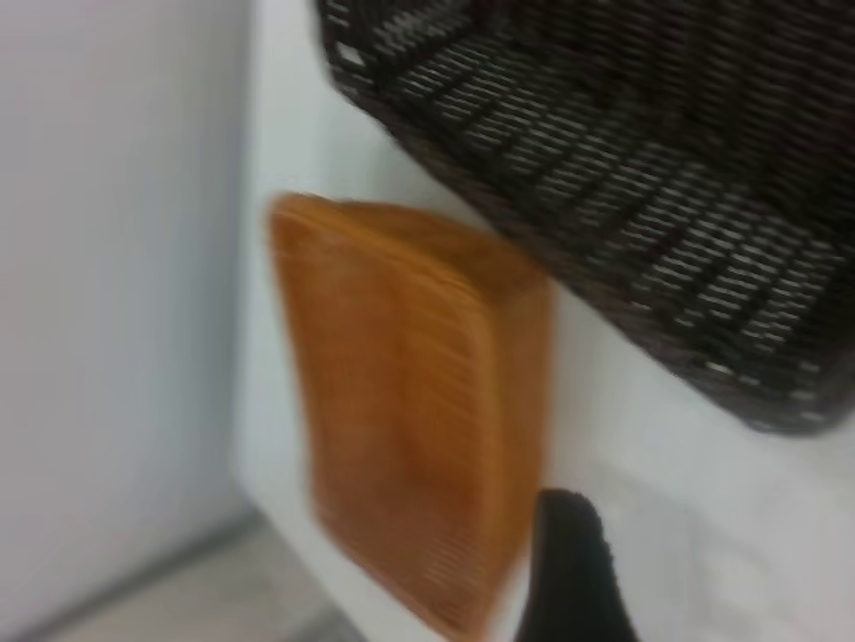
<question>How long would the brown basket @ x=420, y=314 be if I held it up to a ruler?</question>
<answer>24 cm, roughly.</answer>
